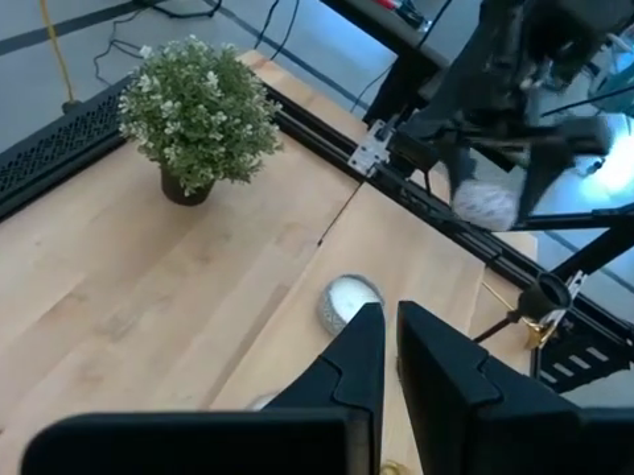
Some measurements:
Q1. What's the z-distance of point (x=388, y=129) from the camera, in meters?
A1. approx. 0.890 meters

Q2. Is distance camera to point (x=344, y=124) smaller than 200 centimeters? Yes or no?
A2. yes

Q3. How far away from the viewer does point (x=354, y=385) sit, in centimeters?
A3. approx. 6.3 centimeters

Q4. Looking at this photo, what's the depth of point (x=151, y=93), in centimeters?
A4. approx. 47.7 centimeters

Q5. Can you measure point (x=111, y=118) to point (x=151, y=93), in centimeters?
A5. approx. 66.5 centimeters

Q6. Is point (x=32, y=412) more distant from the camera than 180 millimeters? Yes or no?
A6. yes

